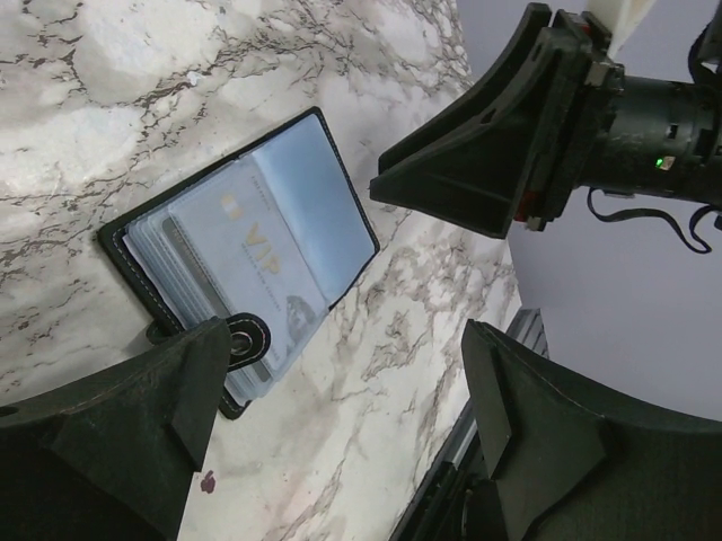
For the fingers to line up with the card holder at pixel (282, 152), the hand should shift 38 mm left.
Counting only the direction the gripper points, the card holder is ahead of the jaw tips by 123 mm.
